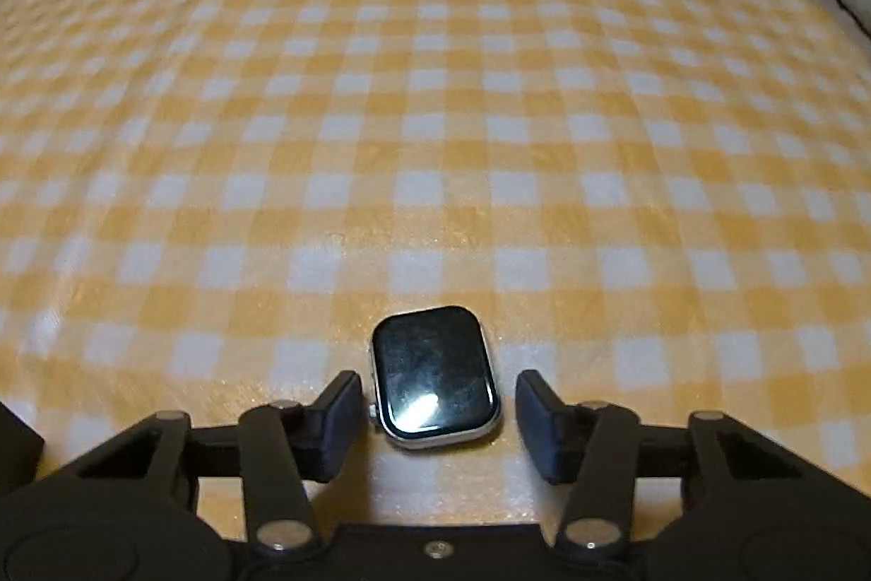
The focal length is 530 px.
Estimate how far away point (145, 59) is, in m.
0.28
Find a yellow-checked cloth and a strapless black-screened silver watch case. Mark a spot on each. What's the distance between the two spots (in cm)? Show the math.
Yellow-checked cloth: at (431, 131), depth ≈ 23.8 cm
Strapless black-screened silver watch case: at (434, 375), depth ≈ 15.8 cm
Gap across the image ≈ 9.4 cm
Depth gap = 23.8 − 15.8 = 8.0 cm
Total distance = √(gap across the image² + depth gap²) = √(9.4² + 8.0²) = 12.3 cm
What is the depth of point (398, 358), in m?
0.16
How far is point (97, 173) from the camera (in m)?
0.22
